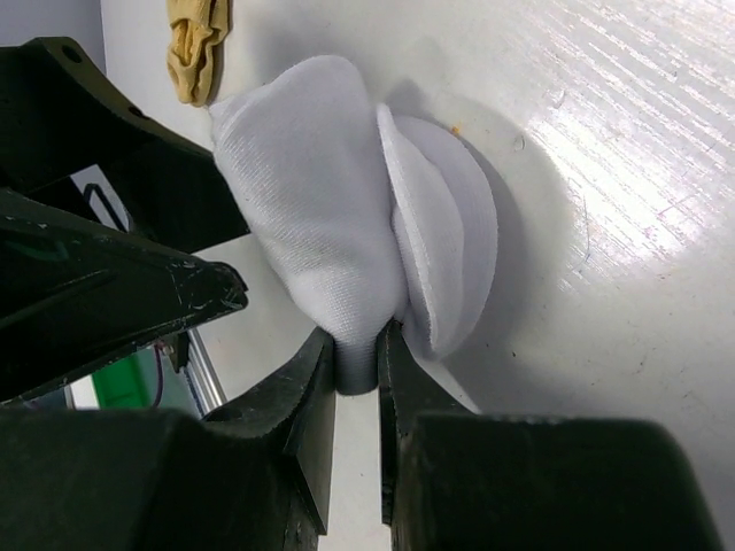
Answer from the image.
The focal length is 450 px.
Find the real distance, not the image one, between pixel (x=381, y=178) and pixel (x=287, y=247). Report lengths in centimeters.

3.1

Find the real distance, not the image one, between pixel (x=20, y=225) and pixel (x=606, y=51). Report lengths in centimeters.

14.4

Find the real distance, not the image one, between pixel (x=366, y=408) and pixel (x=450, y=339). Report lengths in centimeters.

8.1

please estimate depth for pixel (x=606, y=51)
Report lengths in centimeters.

8.8

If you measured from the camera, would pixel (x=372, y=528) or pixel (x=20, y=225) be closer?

pixel (x=20, y=225)

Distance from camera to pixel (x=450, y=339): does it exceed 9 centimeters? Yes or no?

Yes

